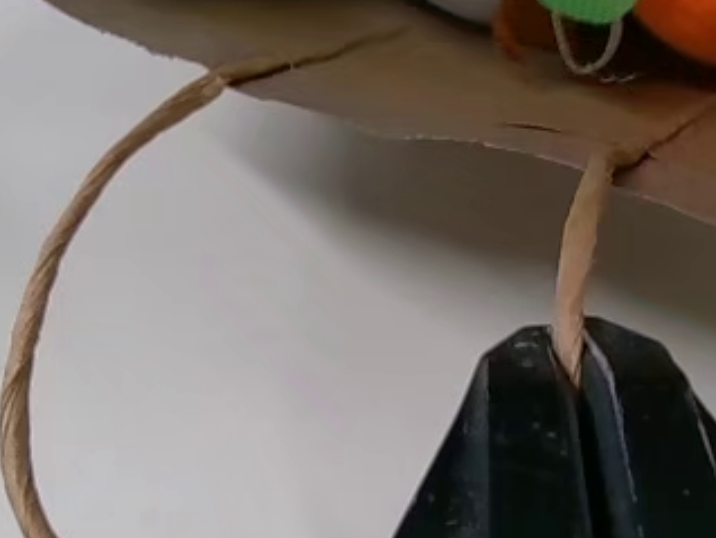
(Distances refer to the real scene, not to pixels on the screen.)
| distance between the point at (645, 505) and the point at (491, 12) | 148 mm |
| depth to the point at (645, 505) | 64 mm |
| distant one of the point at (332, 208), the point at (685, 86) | The point at (332, 208) |
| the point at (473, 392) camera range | 78 mm |
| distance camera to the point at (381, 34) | 193 mm |
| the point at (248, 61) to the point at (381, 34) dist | 42 mm |
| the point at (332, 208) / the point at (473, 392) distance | 160 mm |
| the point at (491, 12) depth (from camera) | 192 mm |
